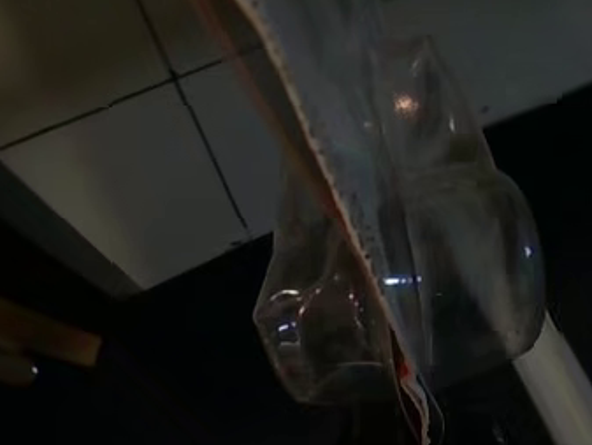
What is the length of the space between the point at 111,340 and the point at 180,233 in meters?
0.117

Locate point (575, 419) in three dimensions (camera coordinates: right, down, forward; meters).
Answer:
(0.266, 0.186, 0.644)

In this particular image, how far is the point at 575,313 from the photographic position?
0.679m

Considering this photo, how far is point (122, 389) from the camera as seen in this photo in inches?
25.07

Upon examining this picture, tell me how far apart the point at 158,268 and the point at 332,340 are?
0.575m

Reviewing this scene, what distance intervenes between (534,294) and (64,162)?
647mm

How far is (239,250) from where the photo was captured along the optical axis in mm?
679

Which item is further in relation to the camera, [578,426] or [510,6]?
[510,6]

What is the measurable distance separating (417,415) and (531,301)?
3.2 centimetres

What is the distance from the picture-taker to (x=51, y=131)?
71.4 cm

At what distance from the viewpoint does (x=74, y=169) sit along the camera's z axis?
69.8cm

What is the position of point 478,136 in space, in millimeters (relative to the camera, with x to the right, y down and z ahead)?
(34, -16, 133)

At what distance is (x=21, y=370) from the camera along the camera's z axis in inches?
25.17

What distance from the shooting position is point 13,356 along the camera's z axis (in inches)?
25.16

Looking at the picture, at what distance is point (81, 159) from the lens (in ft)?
2.303

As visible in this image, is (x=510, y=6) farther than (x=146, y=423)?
Yes
